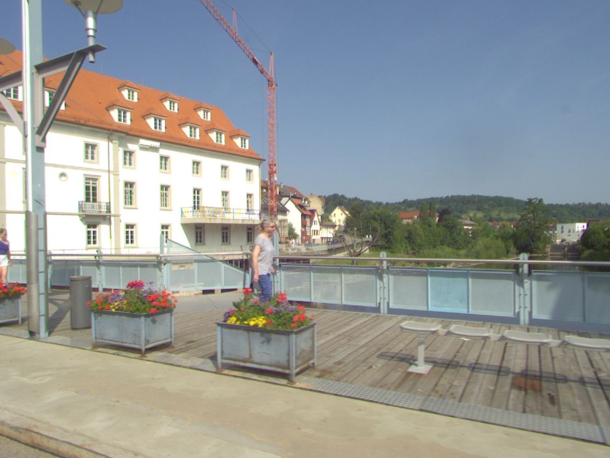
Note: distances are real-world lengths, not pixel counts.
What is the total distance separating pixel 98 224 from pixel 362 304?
108 feet

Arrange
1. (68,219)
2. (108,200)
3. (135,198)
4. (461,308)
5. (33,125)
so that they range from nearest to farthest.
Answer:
(33,125) → (461,308) → (68,219) → (108,200) → (135,198)

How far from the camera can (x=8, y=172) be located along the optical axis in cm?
3053

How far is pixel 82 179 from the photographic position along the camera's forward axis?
114 feet

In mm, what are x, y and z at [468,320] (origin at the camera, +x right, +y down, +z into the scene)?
(2691, 1464, 7364)

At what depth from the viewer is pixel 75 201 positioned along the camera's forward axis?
34.2m

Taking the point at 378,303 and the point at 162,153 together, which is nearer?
the point at 378,303

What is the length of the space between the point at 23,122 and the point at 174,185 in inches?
1447

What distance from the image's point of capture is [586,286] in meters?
6.70

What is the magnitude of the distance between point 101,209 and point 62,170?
4.20m

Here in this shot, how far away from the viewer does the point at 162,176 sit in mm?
41092

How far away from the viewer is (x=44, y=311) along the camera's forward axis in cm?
618

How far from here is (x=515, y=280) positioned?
7.13 m

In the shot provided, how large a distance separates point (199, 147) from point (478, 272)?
3982 centimetres

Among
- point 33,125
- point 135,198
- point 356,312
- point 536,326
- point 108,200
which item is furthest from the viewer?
point 135,198

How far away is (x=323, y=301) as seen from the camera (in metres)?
8.62

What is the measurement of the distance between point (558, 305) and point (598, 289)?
1.85 feet

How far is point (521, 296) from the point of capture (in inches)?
278

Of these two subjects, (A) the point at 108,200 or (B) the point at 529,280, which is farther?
(A) the point at 108,200

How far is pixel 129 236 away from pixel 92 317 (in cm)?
3392

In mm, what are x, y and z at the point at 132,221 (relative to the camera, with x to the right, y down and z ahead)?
(-15362, -597, 38529)

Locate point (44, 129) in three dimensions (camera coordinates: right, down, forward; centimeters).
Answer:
(-374, -137, 617)

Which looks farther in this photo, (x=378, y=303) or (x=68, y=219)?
(x=68, y=219)
